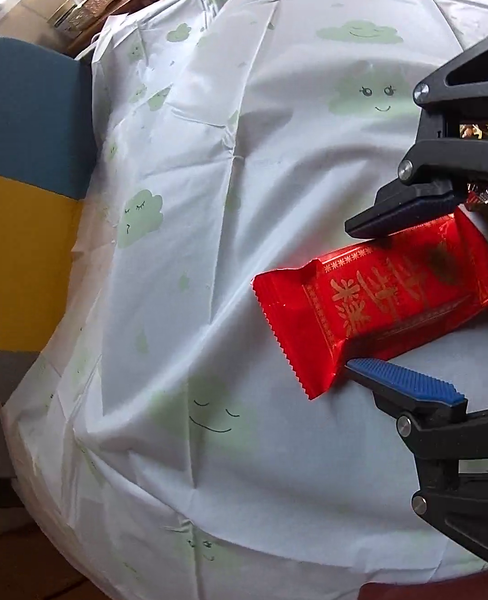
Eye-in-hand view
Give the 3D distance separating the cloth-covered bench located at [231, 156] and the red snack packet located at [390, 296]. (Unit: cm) 12.6 cm
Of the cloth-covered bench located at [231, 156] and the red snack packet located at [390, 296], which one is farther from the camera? the cloth-covered bench
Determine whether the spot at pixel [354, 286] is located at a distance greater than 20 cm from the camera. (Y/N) N
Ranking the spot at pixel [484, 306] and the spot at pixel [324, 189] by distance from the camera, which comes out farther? the spot at pixel [324, 189]
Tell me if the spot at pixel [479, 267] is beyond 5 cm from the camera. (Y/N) Y
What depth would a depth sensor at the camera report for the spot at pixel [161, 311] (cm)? 17.0 cm
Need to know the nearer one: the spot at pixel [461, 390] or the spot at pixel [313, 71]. the spot at pixel [461, 390]
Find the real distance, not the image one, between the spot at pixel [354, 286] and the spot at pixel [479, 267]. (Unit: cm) 5.8 cm
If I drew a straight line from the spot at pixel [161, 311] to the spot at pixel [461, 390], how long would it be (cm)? 17.3 cm
